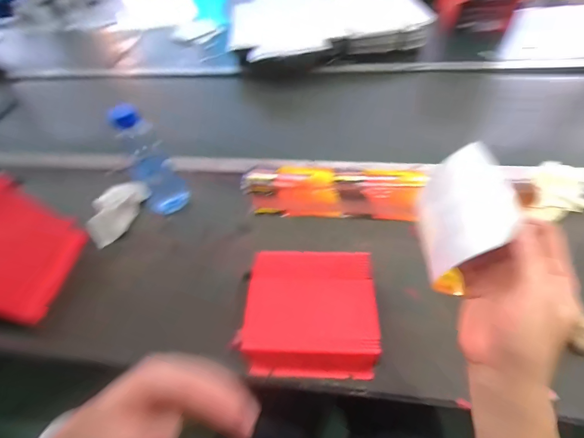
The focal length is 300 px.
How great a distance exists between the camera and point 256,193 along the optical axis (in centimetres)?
57.5

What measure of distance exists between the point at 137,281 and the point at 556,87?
121.1cm

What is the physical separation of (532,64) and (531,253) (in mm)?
949

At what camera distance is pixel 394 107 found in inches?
37.20

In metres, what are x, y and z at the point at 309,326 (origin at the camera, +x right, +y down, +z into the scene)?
(0.022, 0.141, 0.397)

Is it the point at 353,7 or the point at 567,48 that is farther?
the point at 353,7

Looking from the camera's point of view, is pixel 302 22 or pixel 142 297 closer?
pixel 142 297

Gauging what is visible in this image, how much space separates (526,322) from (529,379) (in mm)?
40

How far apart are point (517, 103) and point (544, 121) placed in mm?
104

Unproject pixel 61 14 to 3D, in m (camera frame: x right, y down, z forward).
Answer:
(-1.014, -0.900, 1.333)

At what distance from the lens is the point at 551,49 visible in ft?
2.784

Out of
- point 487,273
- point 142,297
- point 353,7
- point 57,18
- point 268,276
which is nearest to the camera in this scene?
point 487,273

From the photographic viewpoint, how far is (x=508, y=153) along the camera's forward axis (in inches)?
39.70

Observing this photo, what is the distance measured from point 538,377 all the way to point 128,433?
0.960 feet

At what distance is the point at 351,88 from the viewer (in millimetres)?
943

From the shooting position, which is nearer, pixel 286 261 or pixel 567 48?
pixel 286 261

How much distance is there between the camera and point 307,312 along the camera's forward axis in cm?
40.4

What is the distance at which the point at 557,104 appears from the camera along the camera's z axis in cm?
90.7

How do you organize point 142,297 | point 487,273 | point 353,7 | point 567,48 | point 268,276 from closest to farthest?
point 487,273 → point 268,276 → point 142,297 → point 567,48 → point 353,7

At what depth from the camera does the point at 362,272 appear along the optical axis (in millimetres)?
419

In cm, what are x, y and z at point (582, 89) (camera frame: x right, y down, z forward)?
(83.3, -37.2, 86.8)

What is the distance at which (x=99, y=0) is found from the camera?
1523 millimetres

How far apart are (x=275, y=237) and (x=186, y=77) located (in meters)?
0.579
